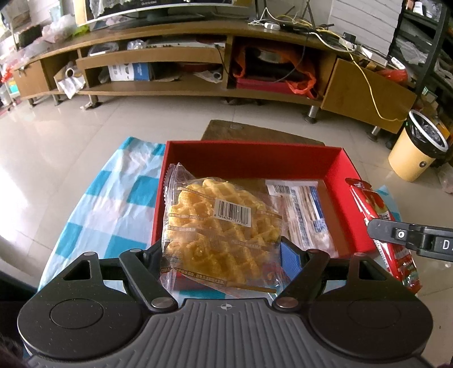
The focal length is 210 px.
<question>Which of the waffle packet seen at x=222, y=231 or the blue-and-white checked cloth seen at x=112, y=219 is the shorter distance from the camera?</question>
<answer>waffle packet</answer>
<question>What's the spatial distance between the red box seen at x=220, y=158 and the waffle packet seen at x=222, y=231, in cm? Leave out the unit.</question>
<answer>19.1</answer>
<question>Check whether the width of the waffle packet seen at x=222, y=231 is under 12 centimetres.</question>
<answer>yes</answer>
<question>How far away from the viewer does the red box seen at x=220, y=158 sit, in cm? Leave out the unit.</question>
<answer>30.5</answer>
